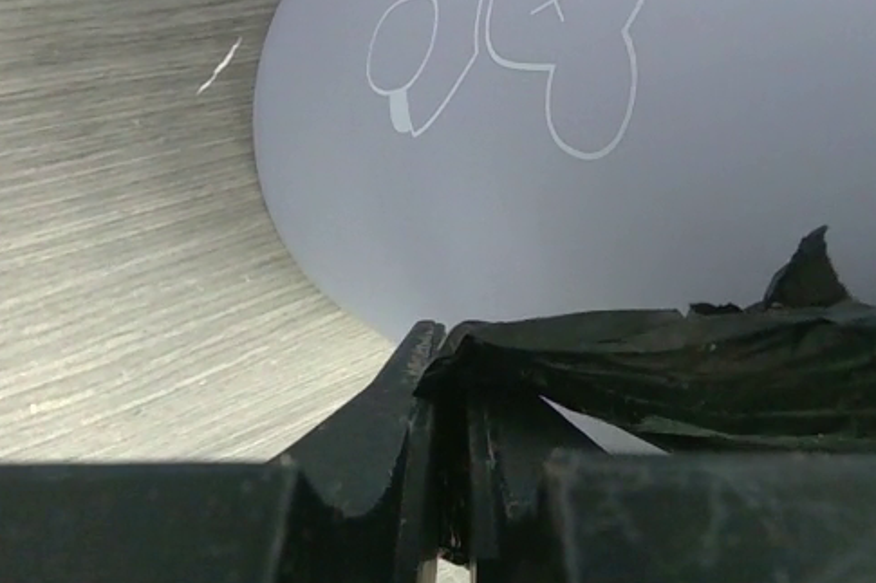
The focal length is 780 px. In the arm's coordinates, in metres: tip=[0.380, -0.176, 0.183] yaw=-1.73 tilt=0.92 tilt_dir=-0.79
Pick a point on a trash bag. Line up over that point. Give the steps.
Trash bag: pixel (801, 388)
Going straight down, the gripper lands at: (451, 343)
Offset right in the image: about 0.006 m
Offset up in the image: about 0.008 m, ignoring height (the point only appears below the landing spot because of the viewpoint)
Image right, in the arm's axes = (cos(yaw), sin(yaw)) = (cos(-1.73), sin(-1.73)) = (-0.159, -0.987)
Image up, in the arm's axes = (-sin(yaw), cos(yaw)) = (0.987, -0.159)
Move = offset right * image right + offset up * image up = 0.006 * (-0.159, -0.987) + 0.008 * (0.987, -0.159) = (0.007, -0.007) m
Goal = tip + move = (0.380, -0.176) + (0.007, -0.007) = (0.387, -0.183) m
Length of the move = sqrt(0.007^2 + (-0.007)^2) = 0.010 m
Already lined up (within 0.02 m)? 0.010 < 0.02, so yes
